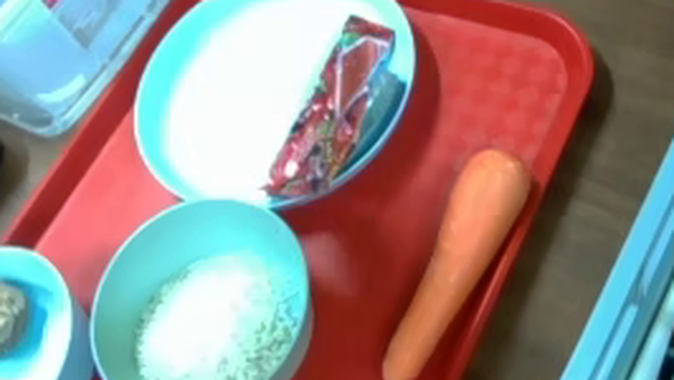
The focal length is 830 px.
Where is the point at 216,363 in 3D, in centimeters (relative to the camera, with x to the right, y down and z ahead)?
(-6.3, 9.1, 44.3)

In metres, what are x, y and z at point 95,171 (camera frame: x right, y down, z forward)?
(-0.158, -0.013, 0.545)

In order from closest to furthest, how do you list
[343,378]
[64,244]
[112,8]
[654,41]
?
[343,378] < [654,41] < [64,244] < [112,8]

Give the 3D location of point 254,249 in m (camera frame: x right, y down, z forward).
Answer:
(-0.045, 0.033, 0.464)

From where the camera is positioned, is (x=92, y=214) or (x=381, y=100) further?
(x=92, y=214)

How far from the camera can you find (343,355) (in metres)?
0.435

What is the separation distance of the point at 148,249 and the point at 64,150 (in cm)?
12.6

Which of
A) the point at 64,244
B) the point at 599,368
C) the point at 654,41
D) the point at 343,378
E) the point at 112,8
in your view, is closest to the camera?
the point at 599,368

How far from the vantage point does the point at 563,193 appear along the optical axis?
1.451ft

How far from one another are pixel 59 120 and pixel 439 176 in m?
0.270

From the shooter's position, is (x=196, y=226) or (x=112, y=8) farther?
(x=112, y=8)

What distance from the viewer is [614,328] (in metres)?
0.312

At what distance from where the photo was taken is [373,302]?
444mm

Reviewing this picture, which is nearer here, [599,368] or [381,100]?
[599,368]

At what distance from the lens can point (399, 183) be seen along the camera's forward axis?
0.474 metres

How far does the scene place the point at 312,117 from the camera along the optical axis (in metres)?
0.498

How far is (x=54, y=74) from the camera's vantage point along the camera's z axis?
0.540 metres

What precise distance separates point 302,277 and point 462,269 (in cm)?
7.9

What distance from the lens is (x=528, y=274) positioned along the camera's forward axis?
428mm

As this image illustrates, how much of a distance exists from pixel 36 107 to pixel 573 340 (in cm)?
37.1

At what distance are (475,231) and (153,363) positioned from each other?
0.186 meters

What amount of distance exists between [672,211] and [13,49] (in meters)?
0.387

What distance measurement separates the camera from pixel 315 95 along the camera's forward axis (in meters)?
0.509
